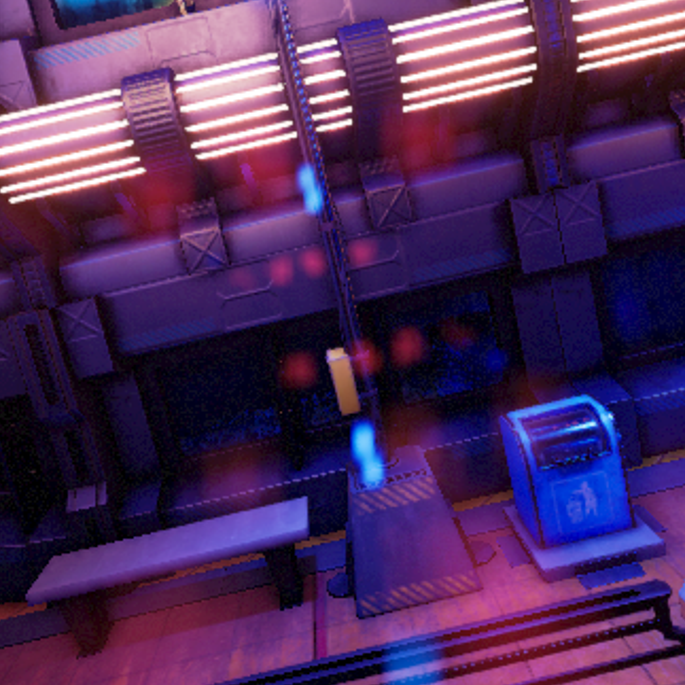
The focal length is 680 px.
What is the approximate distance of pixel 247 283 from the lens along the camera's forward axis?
6703 mm

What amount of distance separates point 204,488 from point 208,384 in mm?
1125

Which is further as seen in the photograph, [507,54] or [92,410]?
[92,410]

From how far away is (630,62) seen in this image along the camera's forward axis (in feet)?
19.6

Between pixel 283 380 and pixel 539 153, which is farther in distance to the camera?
pixel 283 380

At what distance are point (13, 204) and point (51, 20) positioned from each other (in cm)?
214

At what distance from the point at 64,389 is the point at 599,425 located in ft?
16.1

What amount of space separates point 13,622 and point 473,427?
509cm

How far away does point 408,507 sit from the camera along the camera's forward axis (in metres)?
5.75

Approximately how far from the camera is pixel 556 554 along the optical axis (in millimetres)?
5814

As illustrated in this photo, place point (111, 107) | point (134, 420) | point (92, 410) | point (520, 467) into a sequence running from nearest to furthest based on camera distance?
point (111, 107), point (520, 467), point (92, 410), point (134, 420)

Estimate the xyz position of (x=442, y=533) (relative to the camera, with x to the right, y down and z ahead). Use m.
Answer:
(0.82, 1.57, 5.76)

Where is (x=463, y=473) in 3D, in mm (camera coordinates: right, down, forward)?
(1265, 1362, 7251)

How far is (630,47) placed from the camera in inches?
226

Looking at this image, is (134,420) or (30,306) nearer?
(30,306)

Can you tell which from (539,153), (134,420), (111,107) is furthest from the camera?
(134,420)

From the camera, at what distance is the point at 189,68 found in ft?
20.5

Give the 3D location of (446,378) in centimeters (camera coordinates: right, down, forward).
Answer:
(117, 39, 777)

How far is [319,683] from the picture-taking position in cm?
335

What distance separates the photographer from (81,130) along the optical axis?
550 cm

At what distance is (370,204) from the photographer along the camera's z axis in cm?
650

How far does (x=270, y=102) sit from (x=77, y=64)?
2.07 metres

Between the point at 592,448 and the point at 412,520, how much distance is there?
1.65m
